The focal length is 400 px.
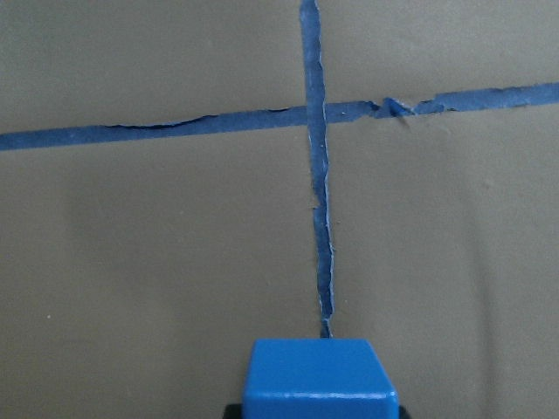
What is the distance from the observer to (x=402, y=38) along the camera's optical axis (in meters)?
0.20

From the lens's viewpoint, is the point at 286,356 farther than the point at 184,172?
No

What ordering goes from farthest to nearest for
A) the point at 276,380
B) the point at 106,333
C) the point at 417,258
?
1. the point at 106,333
2. the point at 417,258
3. the point at 276,380

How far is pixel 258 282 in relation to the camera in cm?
21.1

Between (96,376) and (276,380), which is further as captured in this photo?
(96,376)

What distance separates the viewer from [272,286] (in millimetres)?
210

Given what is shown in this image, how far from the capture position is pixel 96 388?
22.3 cm

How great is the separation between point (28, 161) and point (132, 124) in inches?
2.56

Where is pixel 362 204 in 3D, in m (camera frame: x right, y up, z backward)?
(0.041, 0.002, -0.204)

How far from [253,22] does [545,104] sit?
5.90 inches

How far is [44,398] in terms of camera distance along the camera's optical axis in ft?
0.74

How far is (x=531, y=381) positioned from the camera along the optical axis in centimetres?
19.4

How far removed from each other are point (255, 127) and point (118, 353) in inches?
5.66

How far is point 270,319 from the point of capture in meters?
0.21

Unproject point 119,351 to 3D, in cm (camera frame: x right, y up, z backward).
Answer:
(-8.8, -7.8, -22.1)

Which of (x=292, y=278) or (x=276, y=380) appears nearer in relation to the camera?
(x=276, y=380)

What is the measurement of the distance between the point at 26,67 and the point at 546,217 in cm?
28.5

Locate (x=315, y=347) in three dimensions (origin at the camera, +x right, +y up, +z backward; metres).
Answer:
(0.014, -0.056, -0.162)

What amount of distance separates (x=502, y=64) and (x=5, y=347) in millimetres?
306

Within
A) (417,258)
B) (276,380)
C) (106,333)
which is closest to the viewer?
(276,380)

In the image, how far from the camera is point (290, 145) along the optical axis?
0.684ft

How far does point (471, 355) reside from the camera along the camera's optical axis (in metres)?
0.20

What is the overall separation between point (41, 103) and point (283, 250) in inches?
6.25
